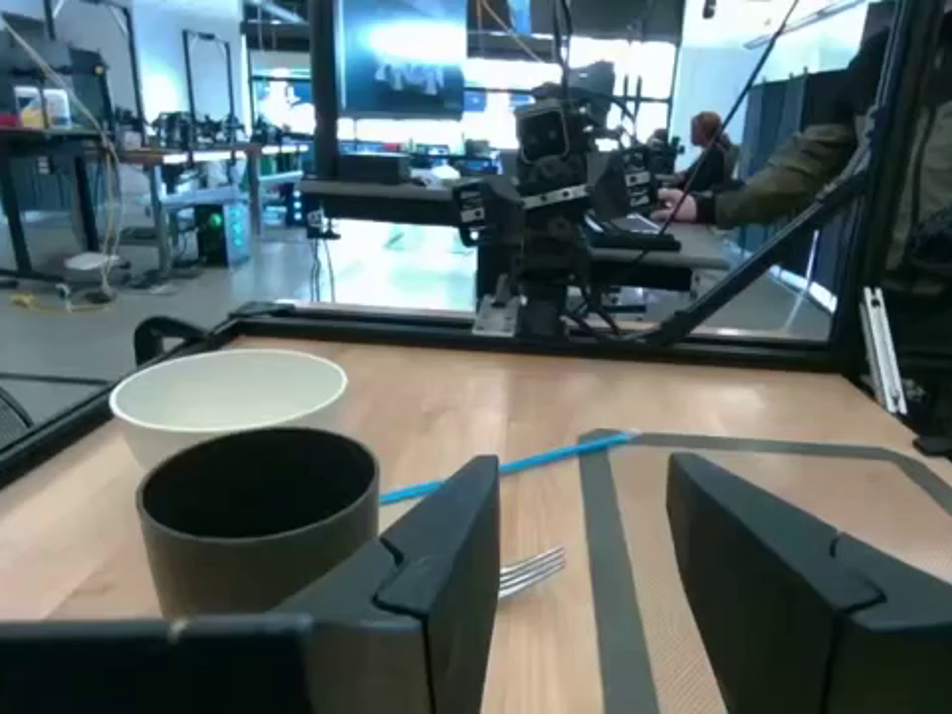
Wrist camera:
how should u move the fingers to reach the black cup (side, height, depth)
Measure in centimeters.

11.4 left, 8.3 down, 12.1 forward

find the forward offset of the bowl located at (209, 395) from the fingertips along the gripper's axis
Measure in centimeters.

32.0

Where does the bowl sit laterally compared with the fingertips? Measure in centimeters.

23.2 left

